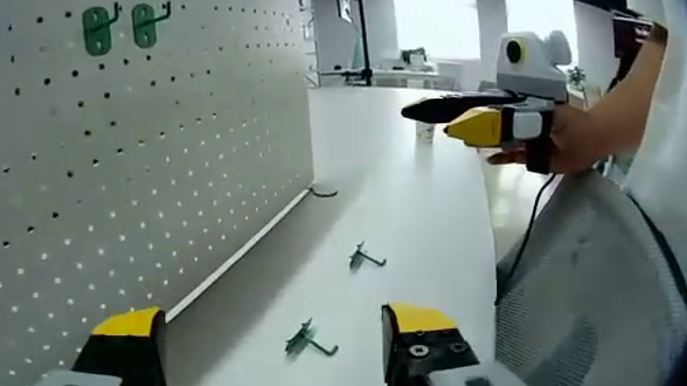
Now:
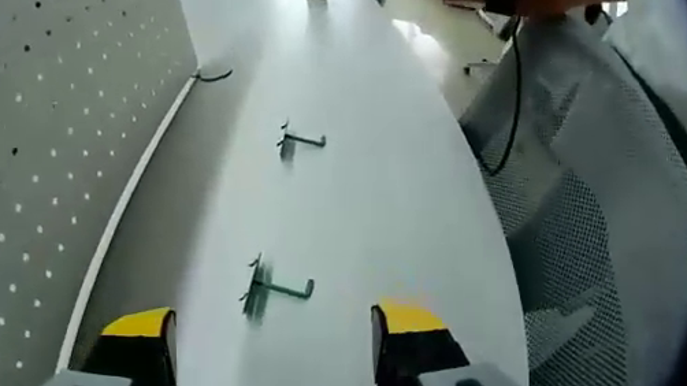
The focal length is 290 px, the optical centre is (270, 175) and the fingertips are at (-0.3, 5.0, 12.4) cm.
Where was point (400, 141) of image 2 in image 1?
[441, 274]
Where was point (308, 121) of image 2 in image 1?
[379, 244]
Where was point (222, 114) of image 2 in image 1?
[319, 225]
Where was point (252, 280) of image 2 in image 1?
[299, 332]
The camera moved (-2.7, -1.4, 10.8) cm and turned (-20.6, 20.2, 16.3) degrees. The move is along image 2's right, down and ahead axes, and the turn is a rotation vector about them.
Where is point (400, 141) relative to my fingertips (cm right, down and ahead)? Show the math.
In image 1: (441, 274)
Lens distortion: too large to triangulate
Estimated depth ≈ 27.4 cm
Right of the camera ≈ 13.2 cm
Down from the camera ≈ -3.4 cm
Offset = (right, down, depth) − fingertips = (13.2, -3.4, 27.4) − (-0.3, 5.0, 12.4) = (13.5, -8.4, 15.0) cm
Between the fingers? no
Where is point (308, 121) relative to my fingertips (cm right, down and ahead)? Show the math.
In image 1: (379, 244)
Lens distortion: too large to triangulate
Estimated depth ≈ 31.3 cm
Right of the camera = (x − centre x) × depth / focal length = (308 − 270) × 31.3 / 290 = 4.1 cm
Down from the camera = (y − centre y) × depth / focal length = (121 − 175) × 31.3 / 290 = -5.8 cm
Offset = (right, down, depth) − fingertips = (4.1, -5.8, 31.3) − (-0.3, 5.0, 12.4) = (4.4, -10.8, 18.9) cm
Between the fingers? no
